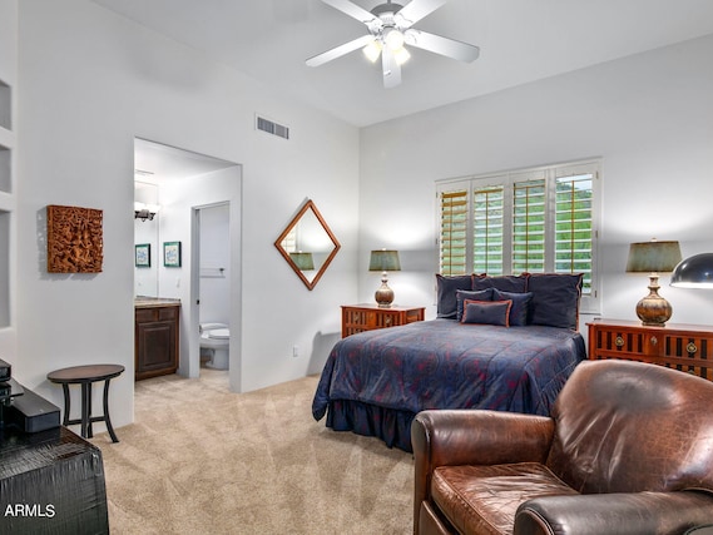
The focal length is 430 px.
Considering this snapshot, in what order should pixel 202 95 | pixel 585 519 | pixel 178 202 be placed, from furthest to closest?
1. pixel 178 202
2. pixel 202 95
3. pixel 585 519

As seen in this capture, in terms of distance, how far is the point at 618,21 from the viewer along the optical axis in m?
3.33

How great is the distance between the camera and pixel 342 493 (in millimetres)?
2411

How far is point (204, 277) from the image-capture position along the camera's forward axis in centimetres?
639

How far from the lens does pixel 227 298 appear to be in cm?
617

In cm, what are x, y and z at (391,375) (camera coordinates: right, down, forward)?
(24, 75, 297)

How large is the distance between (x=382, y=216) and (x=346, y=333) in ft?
5.28

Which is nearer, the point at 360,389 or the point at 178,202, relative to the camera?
the point at 360,389

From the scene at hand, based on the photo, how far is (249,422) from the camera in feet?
11.6

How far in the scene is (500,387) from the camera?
2495 mm

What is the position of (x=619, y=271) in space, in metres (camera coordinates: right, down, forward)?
(2.43, 0.03, 3.90)

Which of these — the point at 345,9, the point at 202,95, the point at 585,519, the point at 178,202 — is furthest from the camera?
the point at 178,202

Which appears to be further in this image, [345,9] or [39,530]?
[345,9]

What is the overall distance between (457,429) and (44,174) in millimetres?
3156

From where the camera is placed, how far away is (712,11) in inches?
125

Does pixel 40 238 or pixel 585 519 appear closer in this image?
pixel 585 519

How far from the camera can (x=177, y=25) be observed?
138 inches

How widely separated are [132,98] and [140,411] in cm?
265

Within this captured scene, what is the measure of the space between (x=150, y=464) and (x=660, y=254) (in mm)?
3975

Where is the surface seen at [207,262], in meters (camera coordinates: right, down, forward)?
(-2.18, -0.07, 6.30)

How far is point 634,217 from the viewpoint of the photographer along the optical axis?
383 cm

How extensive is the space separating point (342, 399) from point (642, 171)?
3.31 m

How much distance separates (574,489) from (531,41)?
349 cm
